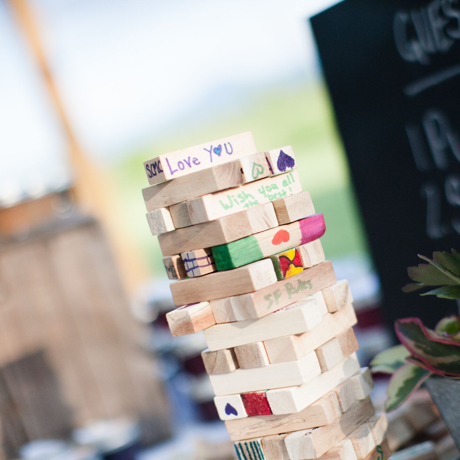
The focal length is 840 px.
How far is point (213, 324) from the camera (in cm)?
52.5
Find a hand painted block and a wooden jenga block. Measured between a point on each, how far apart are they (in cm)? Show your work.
Hand painted block: pixel (242, 197), depth ≈ 51.2 cm
Wooden jenga block: pixel (273, 295), depth ≈ 50.8 cm
Offset in the image plane ≈ 6.3 cm
Depth offset = 51.2 − 50.8 = 0.4 cm
Straight-line distance = √(offset in the image plane² + depth offset²) = √(6.3² + 0.4²) = 6.3 cm
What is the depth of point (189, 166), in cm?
51.8
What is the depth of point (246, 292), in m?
0.504
